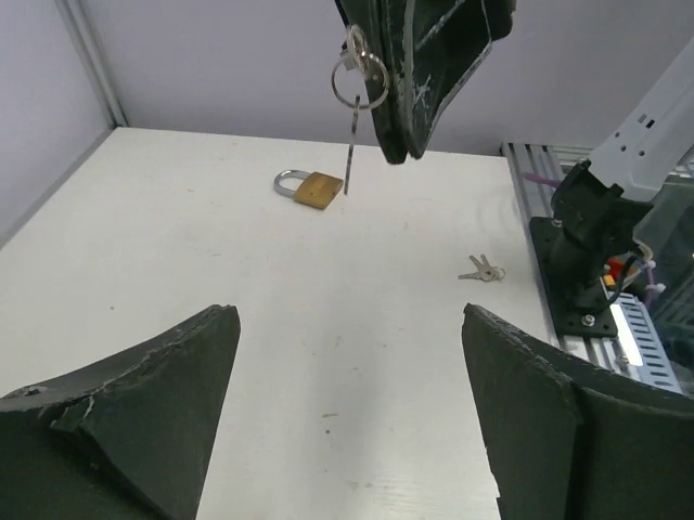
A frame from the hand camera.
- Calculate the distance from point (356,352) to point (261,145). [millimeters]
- 436 mm.
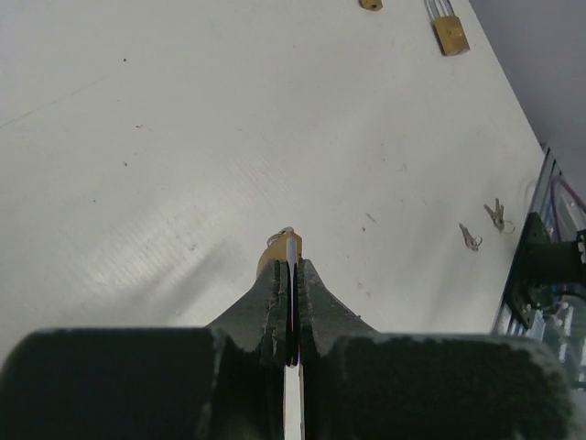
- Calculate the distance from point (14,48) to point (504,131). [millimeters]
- 635 mm.
